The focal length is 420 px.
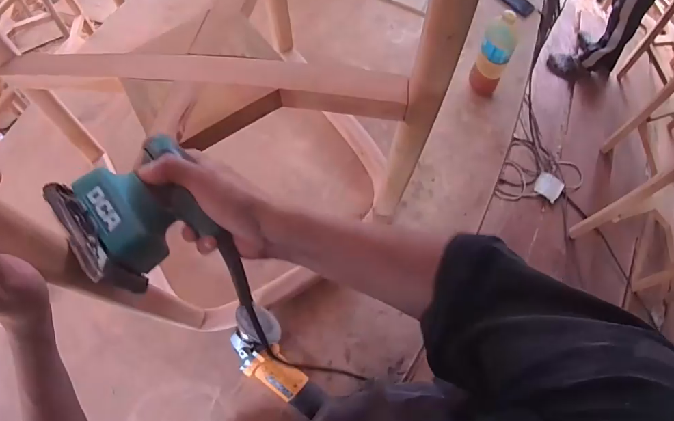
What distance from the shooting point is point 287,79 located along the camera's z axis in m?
0.51

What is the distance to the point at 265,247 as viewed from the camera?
0.36 m

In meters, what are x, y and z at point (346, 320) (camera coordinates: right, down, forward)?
(0.025, 0.214, 0.809)

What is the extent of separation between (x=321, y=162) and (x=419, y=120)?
0.45m

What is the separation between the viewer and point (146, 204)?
0.33 meters

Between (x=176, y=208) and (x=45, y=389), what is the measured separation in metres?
0.20

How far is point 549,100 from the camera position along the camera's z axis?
1.87 m

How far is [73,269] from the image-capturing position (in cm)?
30.0

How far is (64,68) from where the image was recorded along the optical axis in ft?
1.66

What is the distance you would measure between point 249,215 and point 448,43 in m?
0.26

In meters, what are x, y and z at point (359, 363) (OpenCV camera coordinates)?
(0.053, 0.295, 0.780)

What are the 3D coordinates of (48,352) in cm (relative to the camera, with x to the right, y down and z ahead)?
(-21.6, 11.8, 25.8)

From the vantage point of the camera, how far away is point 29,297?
8.88 inches

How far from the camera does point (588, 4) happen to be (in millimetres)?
2182

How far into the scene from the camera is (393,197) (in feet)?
2.44
